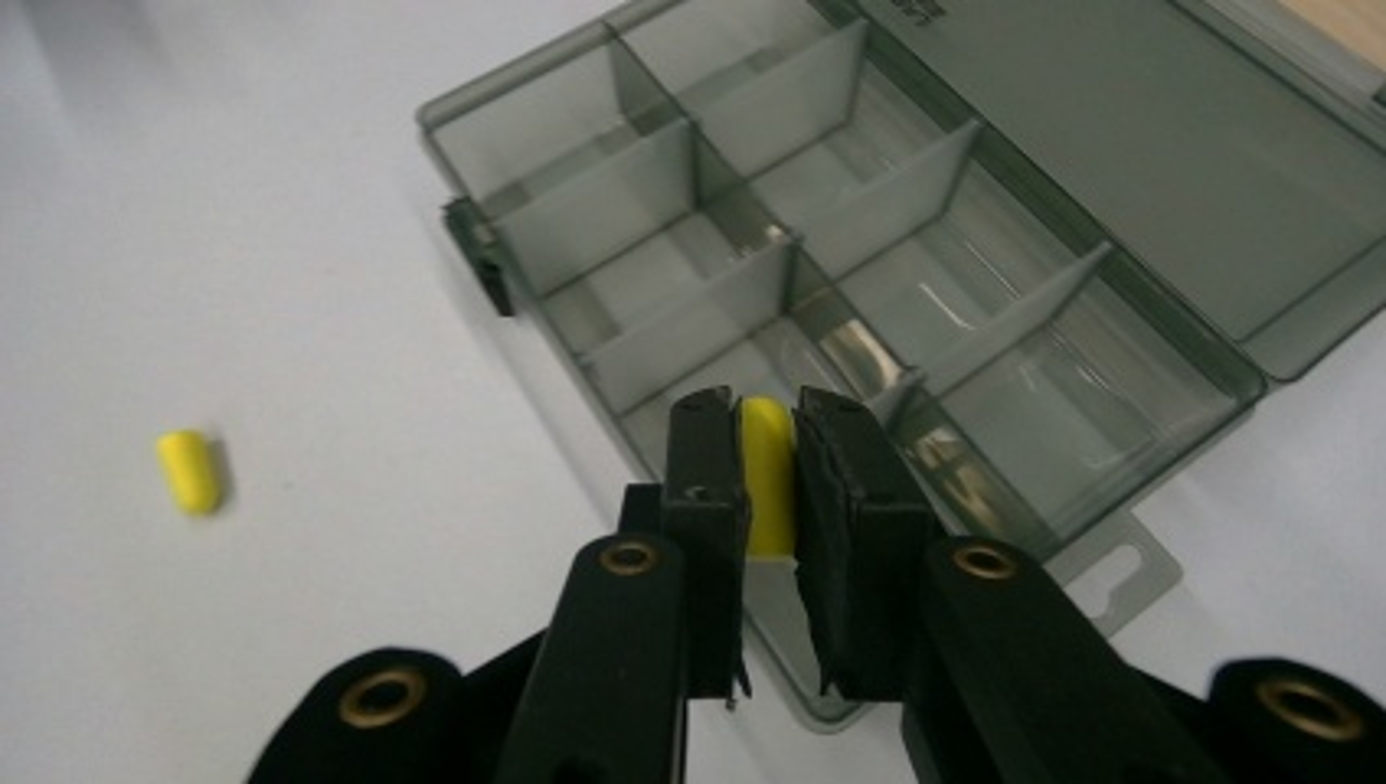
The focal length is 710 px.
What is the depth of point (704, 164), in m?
0.21
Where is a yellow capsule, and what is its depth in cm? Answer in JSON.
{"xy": [184, 455], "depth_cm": 20.4}
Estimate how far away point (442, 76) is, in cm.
27.0
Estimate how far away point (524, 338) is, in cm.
22.3
